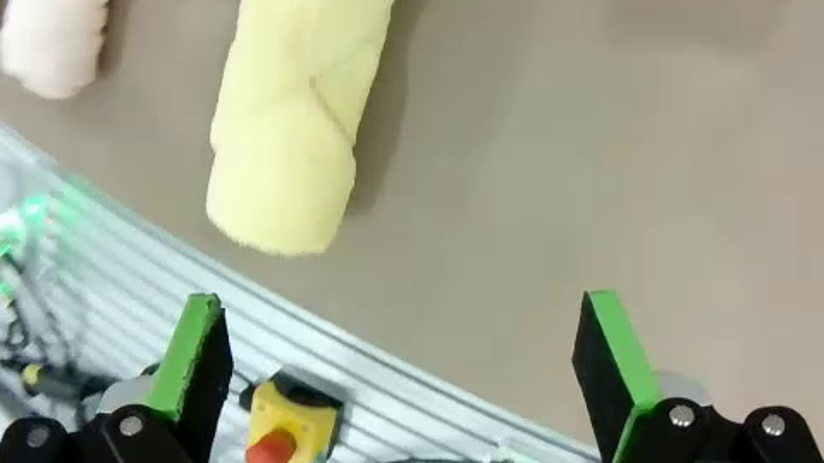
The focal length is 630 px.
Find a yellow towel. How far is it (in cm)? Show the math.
Position in the image: (317, 40)
Edge pixels: (238, 14), (381, 52)
Apparent size = sqrt((381 - 238)^2 + (52 - 14)^2) = 148 px
Actual size ≈ 7.3 cm
Depth = focal length * actual size / apparent size = 630 * 7.3 / 148 = 31.1 cm
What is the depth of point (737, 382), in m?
0.311
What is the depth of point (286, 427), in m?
0.541
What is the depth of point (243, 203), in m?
0.307
